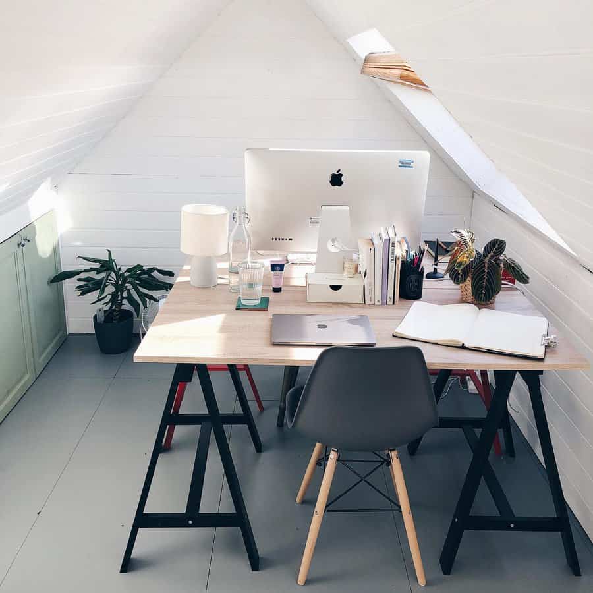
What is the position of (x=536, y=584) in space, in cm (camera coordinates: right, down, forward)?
(86, 104, 241)

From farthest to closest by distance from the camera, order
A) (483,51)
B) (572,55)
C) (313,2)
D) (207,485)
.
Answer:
1. (313,2)
2. (207,485)
3. (483,51)
4. (572,55)

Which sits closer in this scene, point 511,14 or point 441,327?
point 511,14

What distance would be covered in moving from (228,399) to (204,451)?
0.91m

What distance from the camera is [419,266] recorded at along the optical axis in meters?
2.68

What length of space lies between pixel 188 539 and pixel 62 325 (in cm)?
219

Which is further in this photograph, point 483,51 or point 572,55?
point 483,51

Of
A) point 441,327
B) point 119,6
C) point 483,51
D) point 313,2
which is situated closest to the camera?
point 483,51

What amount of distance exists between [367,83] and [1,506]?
117 inches

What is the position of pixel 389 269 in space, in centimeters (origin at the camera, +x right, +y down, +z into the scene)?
(36, -11, 262)

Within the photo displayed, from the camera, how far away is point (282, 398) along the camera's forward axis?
3340 millimetres

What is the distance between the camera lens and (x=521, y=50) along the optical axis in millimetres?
1152

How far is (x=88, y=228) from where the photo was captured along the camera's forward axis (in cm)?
425

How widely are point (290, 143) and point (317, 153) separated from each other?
1.41 m

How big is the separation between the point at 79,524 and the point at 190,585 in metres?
0.57

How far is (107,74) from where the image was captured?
93.8 inches

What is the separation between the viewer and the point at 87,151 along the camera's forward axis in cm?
404

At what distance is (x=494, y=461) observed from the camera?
3.12m

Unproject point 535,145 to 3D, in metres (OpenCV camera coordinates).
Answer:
(0.58, -0.37, 1.63)

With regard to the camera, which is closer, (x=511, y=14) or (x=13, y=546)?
(x=511, y=14)

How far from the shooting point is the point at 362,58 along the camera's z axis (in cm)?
364

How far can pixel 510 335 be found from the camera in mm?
2330

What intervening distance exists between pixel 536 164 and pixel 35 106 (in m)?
1.41
